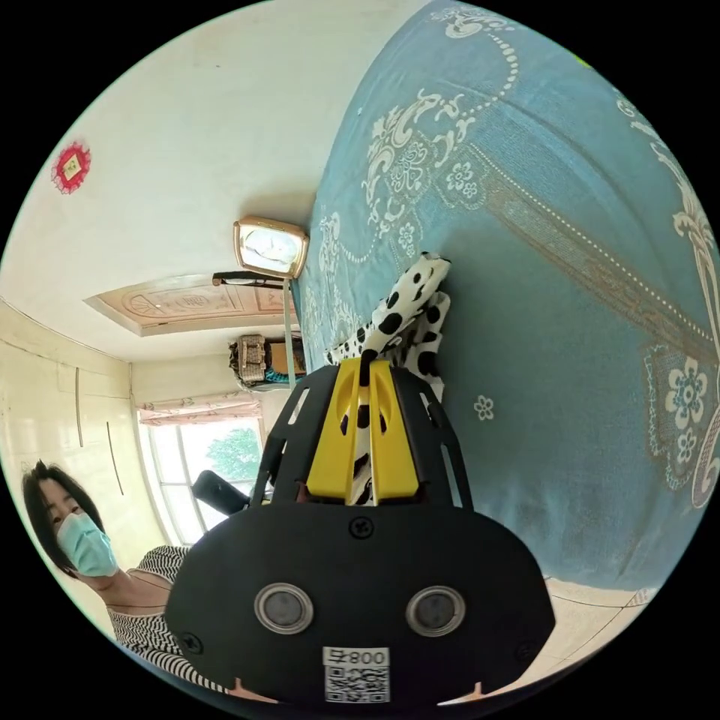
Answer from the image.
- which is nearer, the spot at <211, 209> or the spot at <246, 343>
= spot at <211, 209>
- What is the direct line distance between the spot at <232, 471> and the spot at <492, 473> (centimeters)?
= 417.5
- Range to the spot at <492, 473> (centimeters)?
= 18.0
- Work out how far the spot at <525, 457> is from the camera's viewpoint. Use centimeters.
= 14.6
